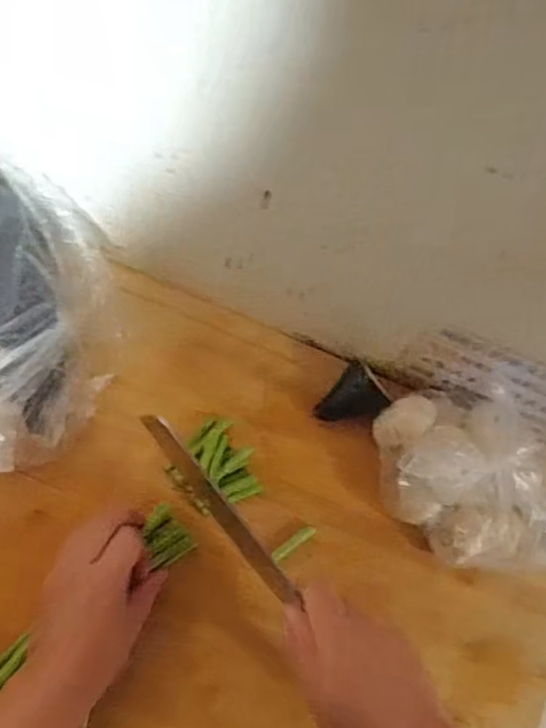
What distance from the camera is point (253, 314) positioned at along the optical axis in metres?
0.537

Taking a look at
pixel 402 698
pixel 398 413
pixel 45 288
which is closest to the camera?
pixel 402 698

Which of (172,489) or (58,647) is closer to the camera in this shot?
(58,647)

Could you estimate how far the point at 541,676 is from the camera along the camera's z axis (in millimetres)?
473

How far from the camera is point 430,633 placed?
0.480 metres

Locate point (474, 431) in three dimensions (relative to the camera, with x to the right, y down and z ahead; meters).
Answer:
(0.148, 0.054, 0.493)

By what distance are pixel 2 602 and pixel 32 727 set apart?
0.470 feet

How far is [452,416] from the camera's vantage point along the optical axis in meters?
0.502

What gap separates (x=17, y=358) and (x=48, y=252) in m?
0.083

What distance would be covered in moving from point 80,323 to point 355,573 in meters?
0.290

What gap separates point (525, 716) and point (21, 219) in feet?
1.718

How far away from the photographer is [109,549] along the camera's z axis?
1.288ft

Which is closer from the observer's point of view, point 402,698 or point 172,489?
point 402,698

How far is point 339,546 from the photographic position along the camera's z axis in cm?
50.4

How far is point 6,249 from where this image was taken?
0.433 meters

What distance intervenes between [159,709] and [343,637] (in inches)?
7.12

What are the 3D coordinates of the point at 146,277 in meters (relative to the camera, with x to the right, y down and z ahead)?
(-0.103, -0.064, 0.522)

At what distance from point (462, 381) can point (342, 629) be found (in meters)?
0.225

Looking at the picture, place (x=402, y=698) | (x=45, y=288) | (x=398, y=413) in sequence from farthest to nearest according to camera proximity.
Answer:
(x=398, y=413) → (x=45, y=288) → (x=402, y=698)

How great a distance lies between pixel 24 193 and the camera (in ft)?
1.473

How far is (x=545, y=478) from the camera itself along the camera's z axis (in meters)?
0.503

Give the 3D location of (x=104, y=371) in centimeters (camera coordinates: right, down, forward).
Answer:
(-13.1, 0.7, 48.6)

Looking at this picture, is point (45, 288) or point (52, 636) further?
point (45, 288)
